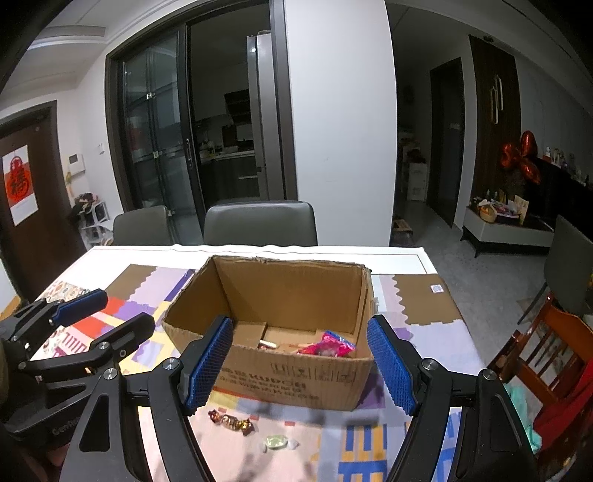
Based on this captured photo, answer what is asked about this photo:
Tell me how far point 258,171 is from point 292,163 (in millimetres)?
401

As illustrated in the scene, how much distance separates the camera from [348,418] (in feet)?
0.80

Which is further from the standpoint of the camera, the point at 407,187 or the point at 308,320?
the point at 407,187

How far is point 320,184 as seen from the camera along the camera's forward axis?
1.29 meters

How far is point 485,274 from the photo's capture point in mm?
1516

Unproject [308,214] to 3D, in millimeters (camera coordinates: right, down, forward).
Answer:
(26, -121, 666)

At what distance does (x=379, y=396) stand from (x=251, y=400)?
0.601 feet

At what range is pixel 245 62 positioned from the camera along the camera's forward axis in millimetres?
2404

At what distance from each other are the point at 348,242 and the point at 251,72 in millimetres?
1362

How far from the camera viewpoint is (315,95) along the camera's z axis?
1.02 meters

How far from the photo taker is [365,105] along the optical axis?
1.01 m

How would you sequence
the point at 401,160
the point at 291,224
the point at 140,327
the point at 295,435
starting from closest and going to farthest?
the point at 140,327, the point at 295,435, the point at 291,224, the point at 401,160

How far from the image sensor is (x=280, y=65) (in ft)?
3.07

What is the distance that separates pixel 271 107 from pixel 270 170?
0.44 metres

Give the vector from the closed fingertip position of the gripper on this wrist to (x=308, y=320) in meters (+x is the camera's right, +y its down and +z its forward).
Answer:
(0.012, 0.069, 0.233)

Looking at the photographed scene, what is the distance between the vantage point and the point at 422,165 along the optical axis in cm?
281.1

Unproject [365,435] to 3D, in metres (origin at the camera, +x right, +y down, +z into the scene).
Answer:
(0.084, 0.233, 0.219)

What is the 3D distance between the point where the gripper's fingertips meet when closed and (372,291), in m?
0.14

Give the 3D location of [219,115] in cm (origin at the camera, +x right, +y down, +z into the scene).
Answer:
(-126.3, -219.6, 293.9)

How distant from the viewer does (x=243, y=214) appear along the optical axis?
27.43 inches

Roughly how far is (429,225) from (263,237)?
7.786 feet

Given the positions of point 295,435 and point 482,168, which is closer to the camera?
point 295,435

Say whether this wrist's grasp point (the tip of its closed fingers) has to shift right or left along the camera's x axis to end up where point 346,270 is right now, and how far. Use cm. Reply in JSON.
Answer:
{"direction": "right", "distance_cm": 6.0}

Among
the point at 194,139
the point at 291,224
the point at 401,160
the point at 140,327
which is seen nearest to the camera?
the point at 140,327

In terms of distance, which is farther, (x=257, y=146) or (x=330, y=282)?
(x=257, y=146)

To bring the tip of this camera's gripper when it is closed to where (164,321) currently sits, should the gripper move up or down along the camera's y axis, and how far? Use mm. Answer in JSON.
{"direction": "down", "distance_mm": 39}

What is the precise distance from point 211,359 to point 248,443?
241 millimetres
